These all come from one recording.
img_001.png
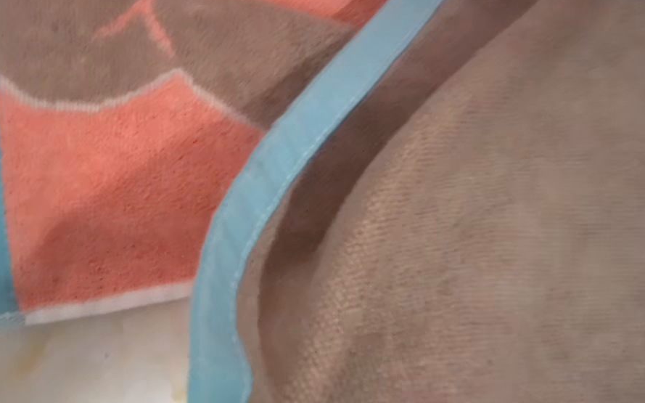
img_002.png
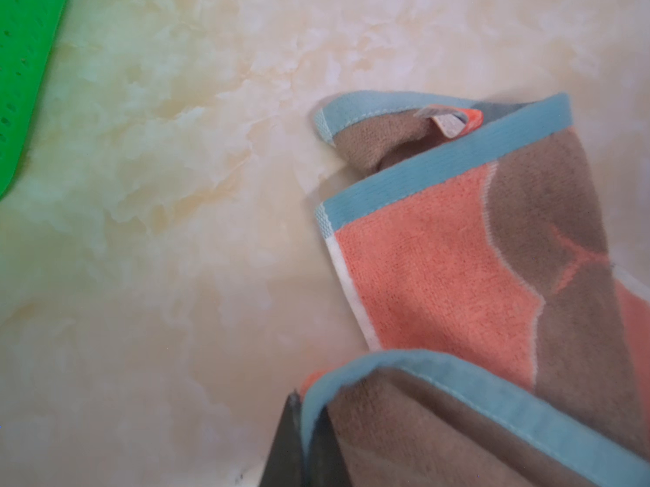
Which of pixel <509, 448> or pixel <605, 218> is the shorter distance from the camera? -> pixel <509, 448>
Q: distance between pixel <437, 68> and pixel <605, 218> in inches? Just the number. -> 4.1
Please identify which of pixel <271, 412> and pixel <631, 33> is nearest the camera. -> pixel <271, 412>
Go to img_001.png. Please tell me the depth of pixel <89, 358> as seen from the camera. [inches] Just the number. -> 6.2
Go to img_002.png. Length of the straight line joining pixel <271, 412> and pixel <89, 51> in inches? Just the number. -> 8.0
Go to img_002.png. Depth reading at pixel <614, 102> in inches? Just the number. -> 6.2
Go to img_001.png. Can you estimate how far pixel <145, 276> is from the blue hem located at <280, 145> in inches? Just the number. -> 2.6
